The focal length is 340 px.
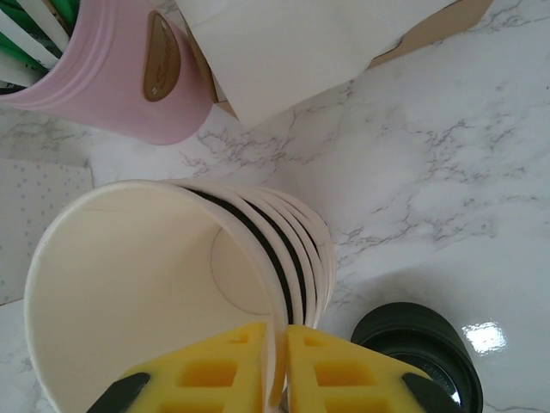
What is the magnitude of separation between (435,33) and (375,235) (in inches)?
6.24

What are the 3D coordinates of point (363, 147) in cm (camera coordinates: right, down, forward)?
(7.4, -5.1, 28.2)

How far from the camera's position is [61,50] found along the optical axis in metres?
0.164

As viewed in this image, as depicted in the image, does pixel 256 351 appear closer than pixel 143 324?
Yes

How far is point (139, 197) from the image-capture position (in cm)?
11.2

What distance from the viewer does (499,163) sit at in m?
0.258

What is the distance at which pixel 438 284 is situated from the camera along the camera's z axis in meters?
0.272

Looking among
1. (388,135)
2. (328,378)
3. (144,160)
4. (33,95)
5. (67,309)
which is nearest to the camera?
(328,378)

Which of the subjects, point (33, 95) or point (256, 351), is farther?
point (33, 95)

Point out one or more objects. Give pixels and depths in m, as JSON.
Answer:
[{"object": "pink holder", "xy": [113, 95], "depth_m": 0.208}, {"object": "top cup", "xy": [129, 284], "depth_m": 0.143}]

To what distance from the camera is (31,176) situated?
0.925 ft

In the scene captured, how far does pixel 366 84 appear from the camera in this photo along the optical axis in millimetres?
279

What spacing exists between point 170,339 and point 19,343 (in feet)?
1.143

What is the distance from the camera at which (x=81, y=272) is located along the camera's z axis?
12.2 centimetres

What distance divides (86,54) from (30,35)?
0.099 ft

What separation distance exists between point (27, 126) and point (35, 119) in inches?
0.53

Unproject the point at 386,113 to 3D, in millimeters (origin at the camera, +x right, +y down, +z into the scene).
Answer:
(91, -79, 277)

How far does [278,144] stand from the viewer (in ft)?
0.984
